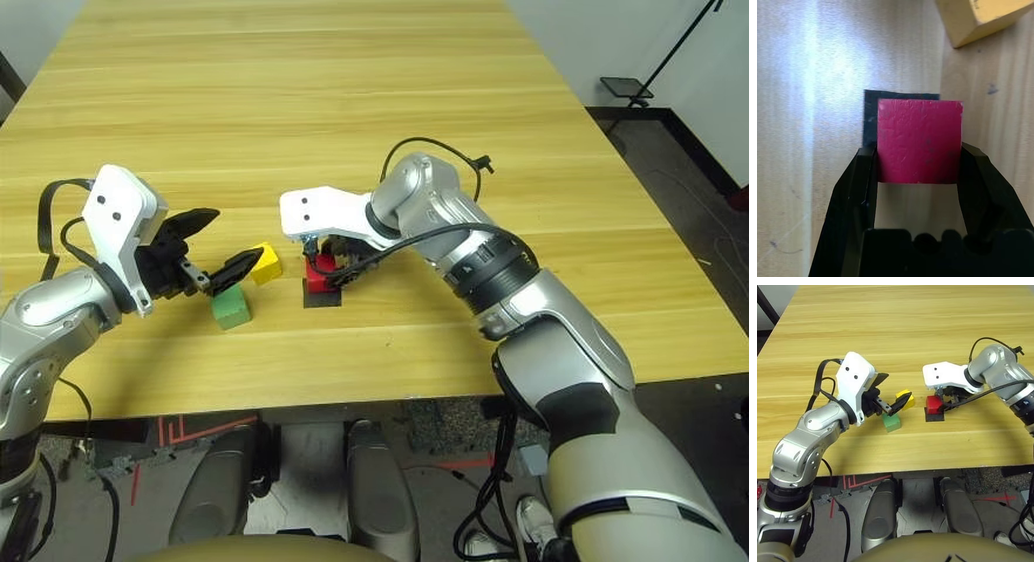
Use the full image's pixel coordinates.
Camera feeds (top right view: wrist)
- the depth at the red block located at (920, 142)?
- 11.1 cm
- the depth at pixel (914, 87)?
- 14.3 cm
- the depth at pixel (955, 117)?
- 11.0 cm
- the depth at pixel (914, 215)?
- 15.1 cm
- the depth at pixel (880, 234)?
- 6.2 cm
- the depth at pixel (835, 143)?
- 14.5 cm
